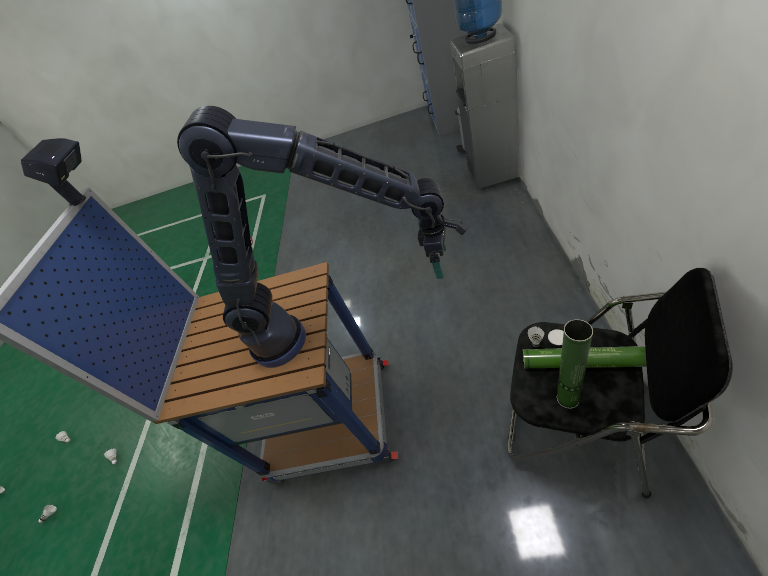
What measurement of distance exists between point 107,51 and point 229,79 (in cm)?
107.4

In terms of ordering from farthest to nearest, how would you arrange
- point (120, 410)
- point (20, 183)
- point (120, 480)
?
point (20, 183) > point (120, 410) > point (120, 480)

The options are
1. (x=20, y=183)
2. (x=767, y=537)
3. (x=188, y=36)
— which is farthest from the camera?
(x=20, y=183)

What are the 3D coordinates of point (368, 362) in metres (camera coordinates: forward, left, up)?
(2.013, 0.082, -0.393)

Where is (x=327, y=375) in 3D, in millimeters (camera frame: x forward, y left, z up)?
(1342, 199, -308)

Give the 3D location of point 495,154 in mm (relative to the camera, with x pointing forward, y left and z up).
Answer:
(2723, -796, 953)

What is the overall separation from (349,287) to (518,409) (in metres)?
1.551

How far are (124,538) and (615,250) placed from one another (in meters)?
2.743

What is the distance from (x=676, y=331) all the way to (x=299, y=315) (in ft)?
3.905

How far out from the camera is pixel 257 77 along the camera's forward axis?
3.823 metres

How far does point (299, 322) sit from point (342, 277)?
142.1 centimetres

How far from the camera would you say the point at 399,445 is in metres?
1.847

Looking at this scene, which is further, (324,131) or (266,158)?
(324,131)

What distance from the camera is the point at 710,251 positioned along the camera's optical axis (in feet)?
3.583

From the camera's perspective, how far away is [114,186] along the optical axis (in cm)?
455.2

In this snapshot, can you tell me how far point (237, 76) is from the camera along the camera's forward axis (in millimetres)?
3802

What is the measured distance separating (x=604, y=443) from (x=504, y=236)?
1379 millimetres

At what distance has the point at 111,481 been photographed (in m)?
2.174

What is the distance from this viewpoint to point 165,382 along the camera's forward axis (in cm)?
135.8

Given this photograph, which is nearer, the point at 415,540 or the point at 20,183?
the point at 415,540

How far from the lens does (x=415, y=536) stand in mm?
1585

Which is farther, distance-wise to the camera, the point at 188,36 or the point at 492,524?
the point at 188,36

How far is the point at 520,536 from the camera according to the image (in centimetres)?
148.6
